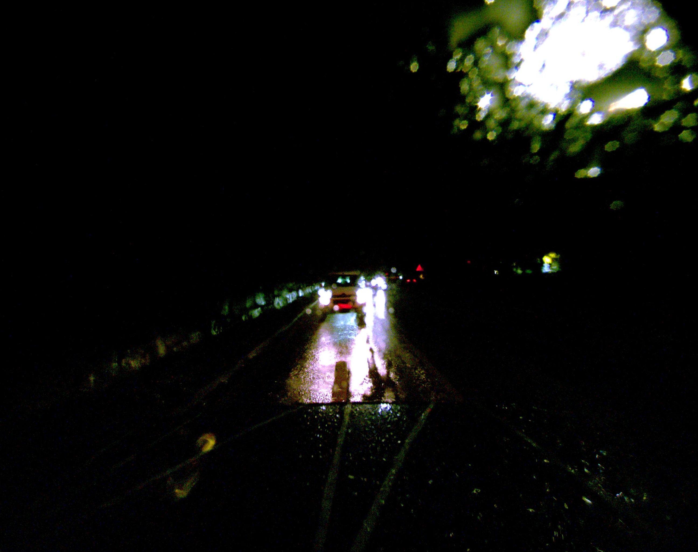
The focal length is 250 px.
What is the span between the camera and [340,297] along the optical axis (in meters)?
9.02

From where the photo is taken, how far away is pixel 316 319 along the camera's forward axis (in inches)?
370

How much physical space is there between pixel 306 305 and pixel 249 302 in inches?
218

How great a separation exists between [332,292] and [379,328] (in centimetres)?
260

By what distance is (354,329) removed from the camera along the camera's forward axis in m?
7.70

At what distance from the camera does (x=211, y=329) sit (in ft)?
17.7

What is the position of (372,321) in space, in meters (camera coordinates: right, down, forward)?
(0.84, 1.59, 9.15)

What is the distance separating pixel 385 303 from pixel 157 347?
11.5 metres

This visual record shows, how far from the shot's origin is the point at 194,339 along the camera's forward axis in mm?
4793

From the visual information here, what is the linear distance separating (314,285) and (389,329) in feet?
51.9

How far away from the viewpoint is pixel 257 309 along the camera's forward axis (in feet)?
26.4

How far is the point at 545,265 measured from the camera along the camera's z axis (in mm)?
68611

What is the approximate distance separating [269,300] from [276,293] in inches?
47.5

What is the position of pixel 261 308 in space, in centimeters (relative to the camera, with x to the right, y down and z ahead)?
(-313, 105, 859)

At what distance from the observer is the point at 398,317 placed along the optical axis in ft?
31.3

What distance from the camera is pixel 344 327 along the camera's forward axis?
27.4 feet

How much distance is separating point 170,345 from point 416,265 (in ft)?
89.0

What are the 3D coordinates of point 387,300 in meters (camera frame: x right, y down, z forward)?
(2.40, 1.40, 15.96)
